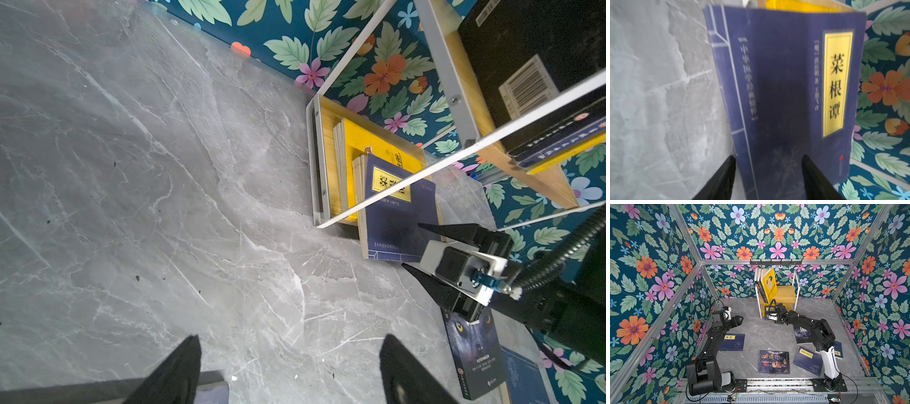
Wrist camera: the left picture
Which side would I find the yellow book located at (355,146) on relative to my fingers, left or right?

Right.

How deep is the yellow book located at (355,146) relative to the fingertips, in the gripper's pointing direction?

292 mm.

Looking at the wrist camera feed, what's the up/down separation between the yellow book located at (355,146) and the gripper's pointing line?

Up 15 mm.

